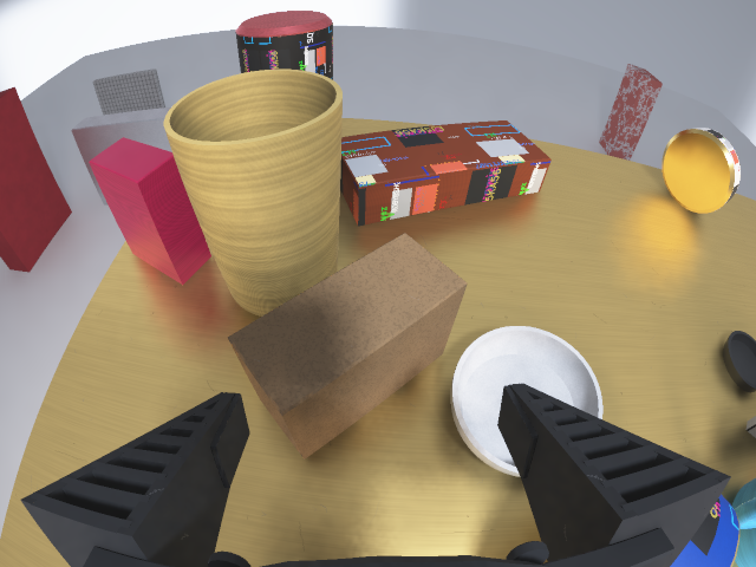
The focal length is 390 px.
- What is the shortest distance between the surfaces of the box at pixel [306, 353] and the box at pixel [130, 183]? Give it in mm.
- 94 mm.
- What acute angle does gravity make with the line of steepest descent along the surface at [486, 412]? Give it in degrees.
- 90°.
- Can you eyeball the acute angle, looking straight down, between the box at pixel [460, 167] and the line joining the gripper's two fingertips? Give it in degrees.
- 18°.
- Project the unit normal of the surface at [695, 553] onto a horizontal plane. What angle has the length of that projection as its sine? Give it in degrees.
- 5°.
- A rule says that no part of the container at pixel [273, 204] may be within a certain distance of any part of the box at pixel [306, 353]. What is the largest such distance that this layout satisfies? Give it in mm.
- 27 mm.
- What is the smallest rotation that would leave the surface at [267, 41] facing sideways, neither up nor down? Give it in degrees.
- 1°.
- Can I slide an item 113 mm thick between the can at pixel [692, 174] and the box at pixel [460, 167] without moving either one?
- Yes.
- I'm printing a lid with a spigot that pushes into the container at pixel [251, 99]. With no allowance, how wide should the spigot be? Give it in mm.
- 72 mm.
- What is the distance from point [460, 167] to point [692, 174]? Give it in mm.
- 256 mm.
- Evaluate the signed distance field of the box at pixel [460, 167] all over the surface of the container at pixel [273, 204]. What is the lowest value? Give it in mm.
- 26 mm.
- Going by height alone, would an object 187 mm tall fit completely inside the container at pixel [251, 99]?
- No.
